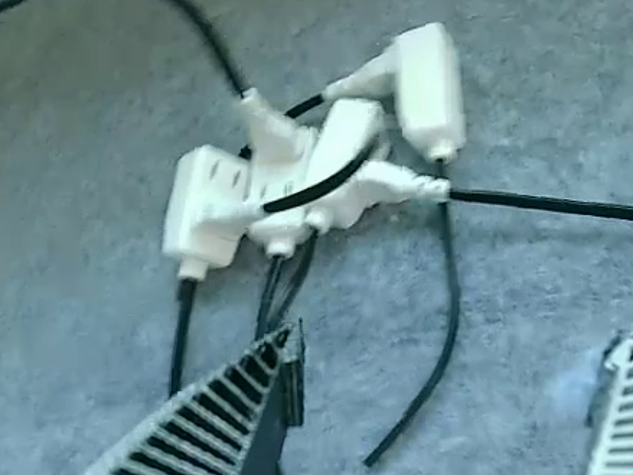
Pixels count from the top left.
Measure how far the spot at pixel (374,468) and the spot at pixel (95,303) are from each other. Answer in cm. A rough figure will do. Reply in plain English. The real-world distance between the spot at pixel (374,468) and the spot at pixel (95,303) is approximately 16 centimetres.
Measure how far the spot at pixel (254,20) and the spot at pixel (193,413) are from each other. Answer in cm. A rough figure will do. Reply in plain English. The real-world distance between the spot at pixel (254,20) and the spot at pixel (193,413) is approximately 30 centimetres.
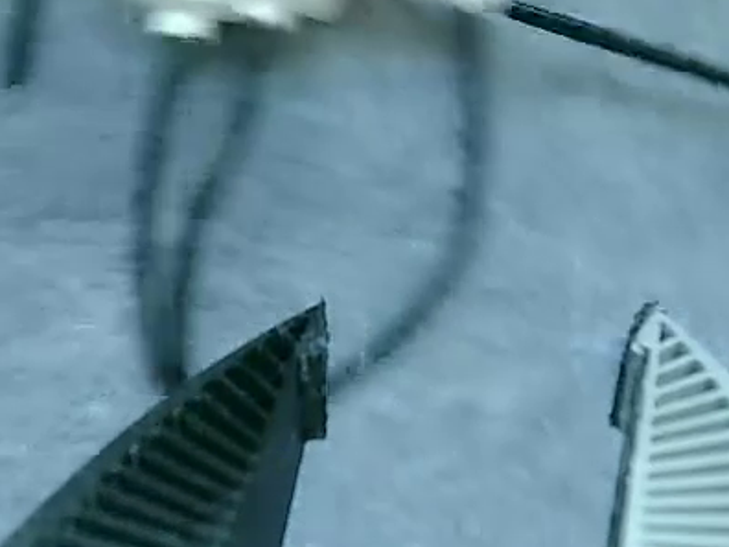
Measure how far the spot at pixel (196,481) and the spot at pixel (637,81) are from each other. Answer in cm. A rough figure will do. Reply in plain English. The real-world distance between the spot at pixel (196,481) and the spot at pixel (637,81) is approximately 16 centimetres.
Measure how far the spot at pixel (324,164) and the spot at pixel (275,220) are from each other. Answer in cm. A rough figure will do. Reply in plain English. The real-world distance between the spot at pixel (324,164) and the spot at pixel (275,220) is approximately 2 centimetres.
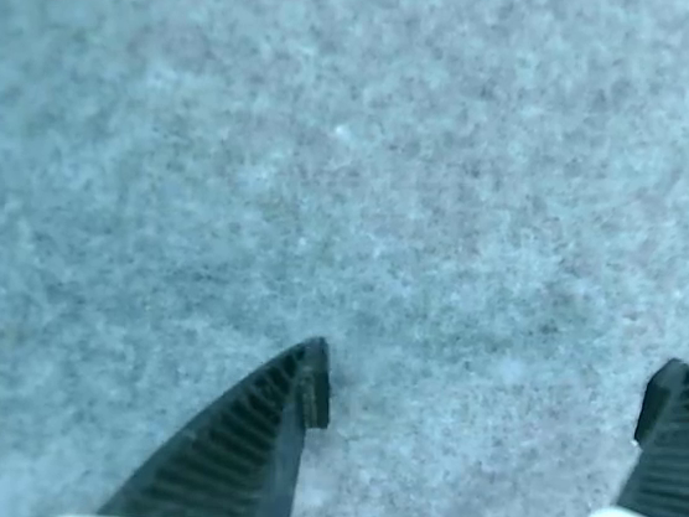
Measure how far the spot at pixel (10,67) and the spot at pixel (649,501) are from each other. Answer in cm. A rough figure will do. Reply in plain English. The real-world distance between the spot at pixel (10,67) and the spot at pixel (649,501) is approximately 13 centimetres.
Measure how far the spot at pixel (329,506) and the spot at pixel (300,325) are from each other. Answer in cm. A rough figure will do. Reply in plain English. The real-world distance between the spot at pixel (329,506) and the spot at pixel (300,325) is approximately 4 centimetres.
